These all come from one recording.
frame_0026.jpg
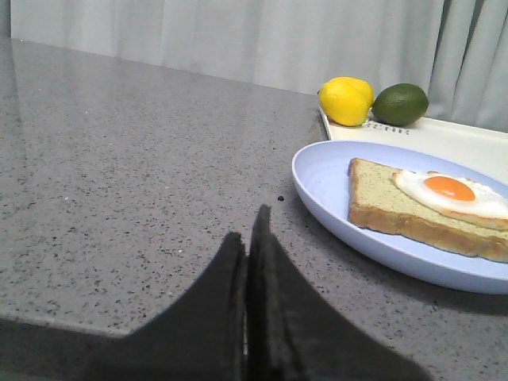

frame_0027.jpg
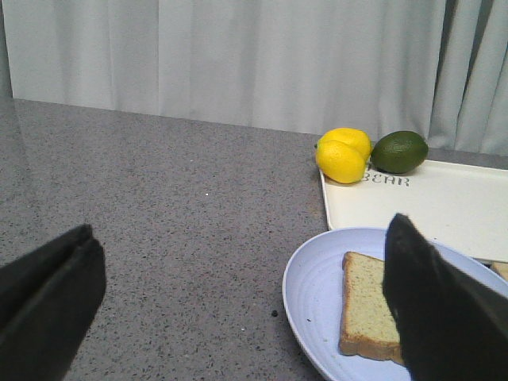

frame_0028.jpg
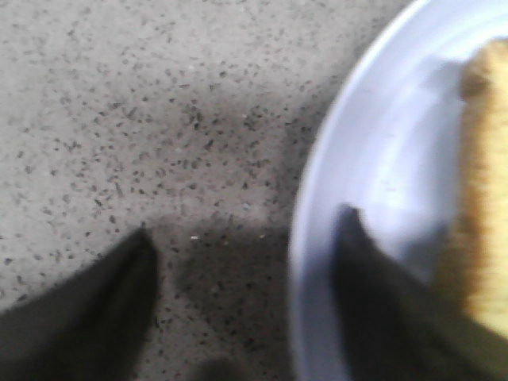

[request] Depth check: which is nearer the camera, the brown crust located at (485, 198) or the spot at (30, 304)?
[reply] The spot at (30, 304)
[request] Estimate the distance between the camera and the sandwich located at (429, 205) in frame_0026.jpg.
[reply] 31.3 cm
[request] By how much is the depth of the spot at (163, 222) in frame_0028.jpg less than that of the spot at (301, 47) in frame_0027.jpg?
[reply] 56.6 cm
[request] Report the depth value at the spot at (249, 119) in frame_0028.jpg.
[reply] 14.3 cm
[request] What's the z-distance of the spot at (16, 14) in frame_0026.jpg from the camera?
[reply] 74.4 cm
